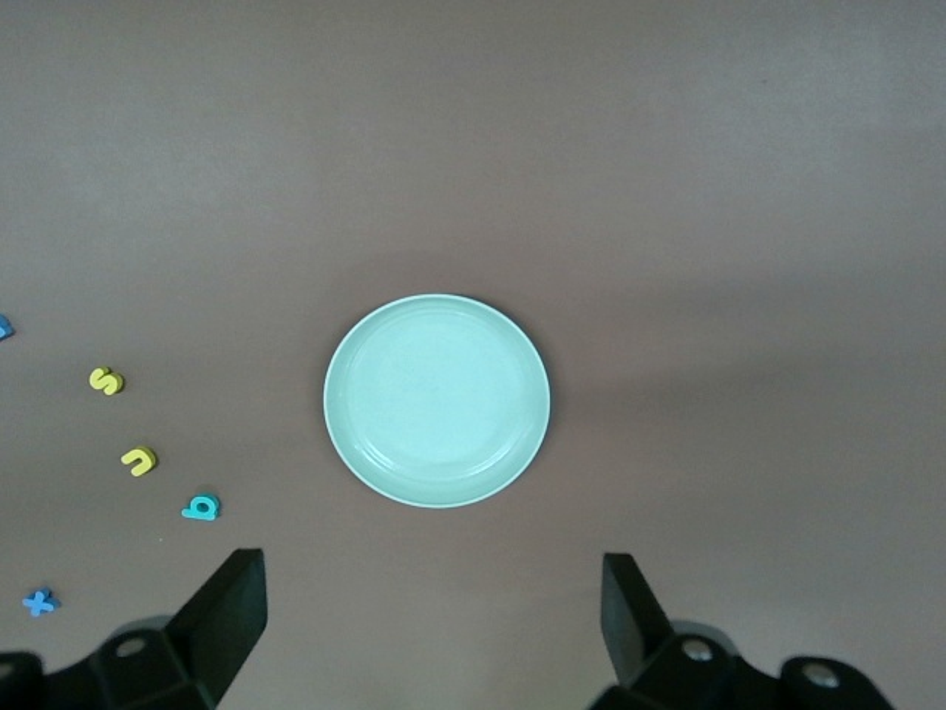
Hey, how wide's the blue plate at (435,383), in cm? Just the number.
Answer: 19.8
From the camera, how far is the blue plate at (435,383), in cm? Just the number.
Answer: 52.1
